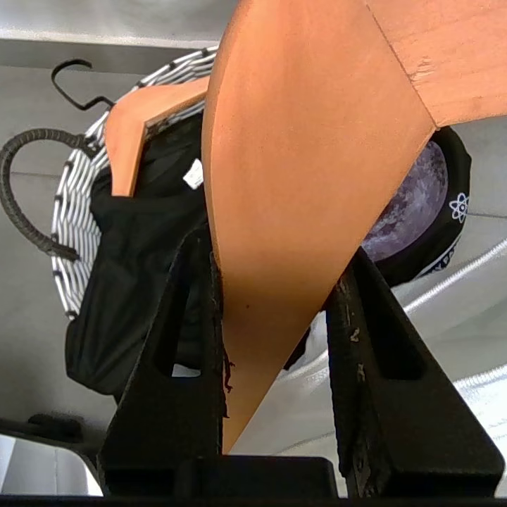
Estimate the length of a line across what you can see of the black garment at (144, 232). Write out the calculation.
Physical size ~ 25.7 cm
Opposite edges: (116, 395), (162, 131)
Apparent size = sqrt((162 - 116)**2 + (395 - 131)**2) = 268 px
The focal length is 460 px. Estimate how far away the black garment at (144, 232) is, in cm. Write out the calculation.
Depth = focal length * physical size / apparent size = 460 * 25.7 / 268 = 44.1 cm
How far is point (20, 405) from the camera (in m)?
0.722
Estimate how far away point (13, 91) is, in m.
0.910
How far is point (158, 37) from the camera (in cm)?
81.0
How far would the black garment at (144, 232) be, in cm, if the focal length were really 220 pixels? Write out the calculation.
Depth = focal length * physical size / apparent size = 220 * 25.7 / 268 = 21.1 cm
